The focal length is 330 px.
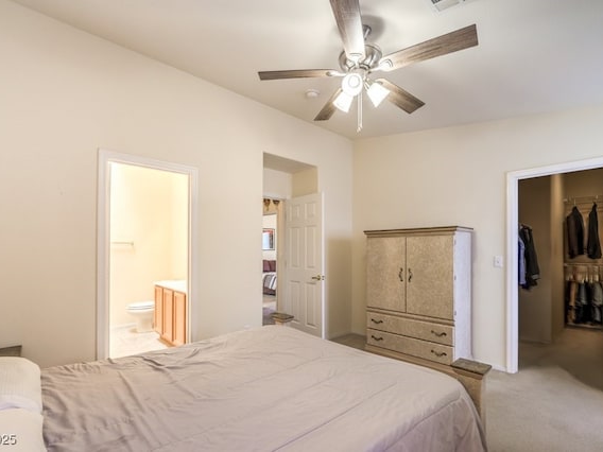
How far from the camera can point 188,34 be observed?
2310 mm

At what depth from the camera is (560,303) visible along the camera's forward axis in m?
4.94

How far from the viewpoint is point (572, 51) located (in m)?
2.34

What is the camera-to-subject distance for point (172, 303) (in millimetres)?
3744

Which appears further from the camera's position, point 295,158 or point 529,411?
point 295,158

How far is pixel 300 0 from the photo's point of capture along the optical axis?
1942 mm

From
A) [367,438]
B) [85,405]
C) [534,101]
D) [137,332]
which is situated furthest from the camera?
[137,332]

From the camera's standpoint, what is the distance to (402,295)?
355 cm

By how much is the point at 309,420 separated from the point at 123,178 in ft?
15.7

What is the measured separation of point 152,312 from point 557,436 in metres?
4.39

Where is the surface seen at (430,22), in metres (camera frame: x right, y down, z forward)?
(0.83, -1.31, 2.11)

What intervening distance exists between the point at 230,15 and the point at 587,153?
11.0 ft

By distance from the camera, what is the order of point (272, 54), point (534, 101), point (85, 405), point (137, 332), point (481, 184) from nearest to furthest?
point (85, 405) < point (272, 54) < point (534, 101) < point (481, 184) < point (137, 332)

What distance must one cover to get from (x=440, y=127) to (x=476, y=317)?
2238 mm

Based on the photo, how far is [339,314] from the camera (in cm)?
452

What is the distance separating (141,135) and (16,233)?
110 cm

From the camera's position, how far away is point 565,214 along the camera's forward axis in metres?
5.30

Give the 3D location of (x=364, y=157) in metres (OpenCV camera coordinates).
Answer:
(0.89, -0.97, 4.66)

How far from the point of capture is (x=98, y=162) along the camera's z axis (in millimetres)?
2366

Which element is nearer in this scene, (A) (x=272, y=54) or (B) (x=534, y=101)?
(A) (x=272, y=54)

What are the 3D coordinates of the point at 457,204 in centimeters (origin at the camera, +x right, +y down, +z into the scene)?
(182, -26, 386)

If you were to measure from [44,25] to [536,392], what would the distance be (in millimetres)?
4795

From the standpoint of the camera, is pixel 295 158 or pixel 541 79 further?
pixel 295 158
